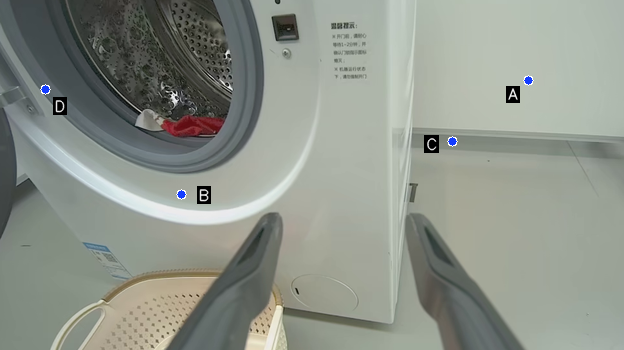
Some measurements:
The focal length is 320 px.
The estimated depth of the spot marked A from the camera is 0.77 m.
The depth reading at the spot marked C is 1.02 m.
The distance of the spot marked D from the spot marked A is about 0.94 m.
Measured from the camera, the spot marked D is 0.43 m away.
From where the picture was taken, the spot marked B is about 0.46 m away.
